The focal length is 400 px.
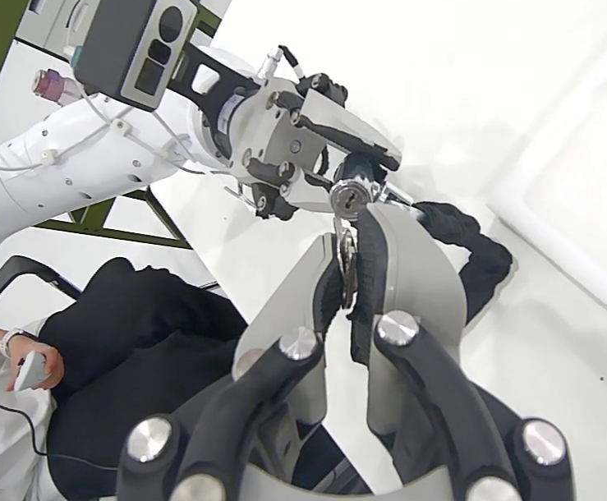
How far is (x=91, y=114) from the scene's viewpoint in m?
0.343

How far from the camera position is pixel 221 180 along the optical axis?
1.722ft

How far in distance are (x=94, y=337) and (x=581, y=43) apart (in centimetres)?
88.1

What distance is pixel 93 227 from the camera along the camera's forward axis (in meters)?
1.029

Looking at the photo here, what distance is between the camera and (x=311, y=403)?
0.289ft

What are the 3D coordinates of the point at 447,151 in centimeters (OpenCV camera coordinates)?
(12.1, -8.5, 32.3)

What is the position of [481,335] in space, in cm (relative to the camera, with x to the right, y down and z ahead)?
(13.8, 6.8, 29.3)

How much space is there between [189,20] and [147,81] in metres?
0.042

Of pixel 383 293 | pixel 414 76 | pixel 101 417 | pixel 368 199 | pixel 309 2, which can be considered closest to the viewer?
pixel 383 293

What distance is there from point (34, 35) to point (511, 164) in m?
1.727

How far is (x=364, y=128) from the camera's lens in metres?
0.201

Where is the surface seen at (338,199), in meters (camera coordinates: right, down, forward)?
(0.015, -0.024, 0.185)

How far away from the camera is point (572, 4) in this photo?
259mm

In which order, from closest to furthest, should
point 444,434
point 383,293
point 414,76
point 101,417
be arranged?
point 444,434 → point 383,293 → point 414,76 → point 101,417

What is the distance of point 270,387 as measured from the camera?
0.261 ft

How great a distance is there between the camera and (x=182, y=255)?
1560 millimetres

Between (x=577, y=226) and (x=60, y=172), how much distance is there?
41.2 centimetres

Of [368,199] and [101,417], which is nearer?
[368,199]

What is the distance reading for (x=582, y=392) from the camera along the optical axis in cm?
24.3

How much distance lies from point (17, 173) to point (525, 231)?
0.418 m

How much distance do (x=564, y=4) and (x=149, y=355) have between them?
793 mm

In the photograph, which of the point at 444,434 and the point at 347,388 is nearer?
the point at 444,434

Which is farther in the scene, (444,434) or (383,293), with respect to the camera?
(383,293)
